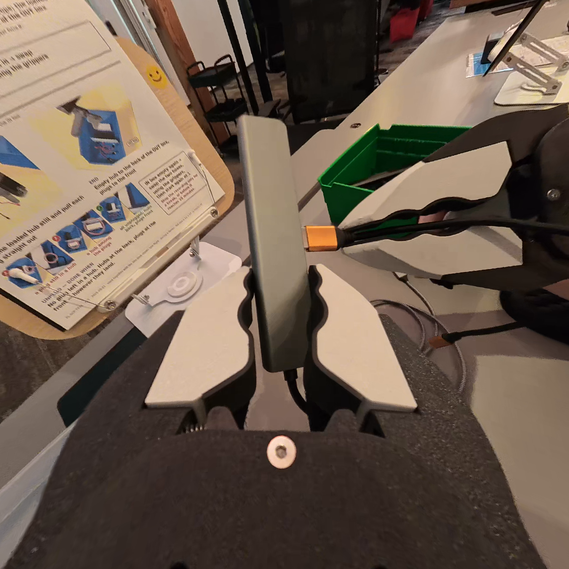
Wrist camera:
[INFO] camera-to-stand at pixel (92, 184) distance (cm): 28.7
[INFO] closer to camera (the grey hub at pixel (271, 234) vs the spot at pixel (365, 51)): grey hub at pixel (271, 234)
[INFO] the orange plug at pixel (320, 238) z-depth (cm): 13.5
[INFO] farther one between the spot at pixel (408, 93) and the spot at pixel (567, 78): spot at pixel (408, 93)
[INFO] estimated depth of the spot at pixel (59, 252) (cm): 27.7
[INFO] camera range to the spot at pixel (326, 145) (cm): 70.3
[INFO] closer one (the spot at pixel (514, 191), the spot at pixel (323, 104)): spot at pixel (514, 191)
